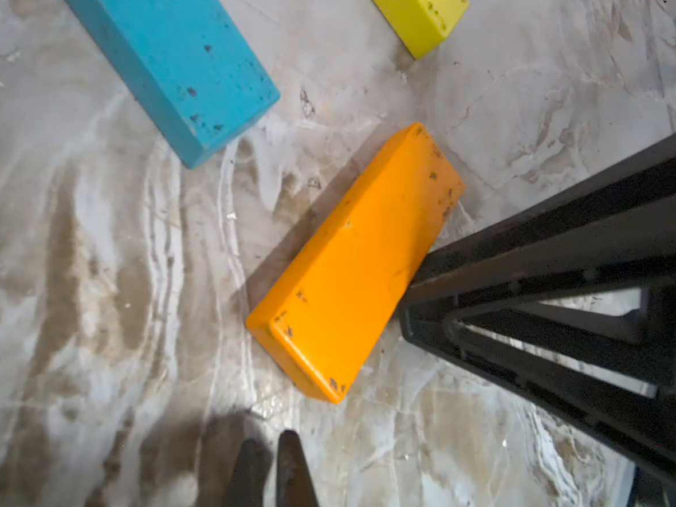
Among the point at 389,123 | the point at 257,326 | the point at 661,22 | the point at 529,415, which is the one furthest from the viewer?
the point at 661,22

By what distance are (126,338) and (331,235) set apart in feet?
0.191

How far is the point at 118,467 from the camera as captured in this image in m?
0.077

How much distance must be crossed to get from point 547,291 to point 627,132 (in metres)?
0.240

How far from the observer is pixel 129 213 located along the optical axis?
0.278 feet

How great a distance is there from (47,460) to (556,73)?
0.906 feet

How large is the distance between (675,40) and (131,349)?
0.470 metres

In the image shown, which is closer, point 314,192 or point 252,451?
point 252,451

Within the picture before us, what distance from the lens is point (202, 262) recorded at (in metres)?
0.095

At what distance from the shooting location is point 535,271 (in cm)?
9.9

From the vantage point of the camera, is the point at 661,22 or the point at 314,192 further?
the point at 661,22

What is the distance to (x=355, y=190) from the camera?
0.122 meters

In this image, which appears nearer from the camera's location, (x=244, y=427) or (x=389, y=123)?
(x=244, y=427)

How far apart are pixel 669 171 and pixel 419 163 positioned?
0.187 feet

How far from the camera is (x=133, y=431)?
0.080 m

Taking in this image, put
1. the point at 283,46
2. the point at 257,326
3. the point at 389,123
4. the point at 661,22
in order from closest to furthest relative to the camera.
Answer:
the point at 257,326
the point at 283,46
the point at 389,123
the point at 661,22

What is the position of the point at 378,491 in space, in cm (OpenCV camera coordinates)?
(1.0, 6.5, 12.2)

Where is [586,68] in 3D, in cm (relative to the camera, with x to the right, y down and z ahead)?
(14.2, -10.4, 26.3)

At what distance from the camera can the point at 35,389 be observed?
0.225 ft

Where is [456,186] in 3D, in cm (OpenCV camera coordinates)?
(3.8, -2.2, 14.3)

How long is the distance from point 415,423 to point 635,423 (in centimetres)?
5.4

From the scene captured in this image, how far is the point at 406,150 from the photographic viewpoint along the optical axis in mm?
130

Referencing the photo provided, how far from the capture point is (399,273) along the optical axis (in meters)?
0.121
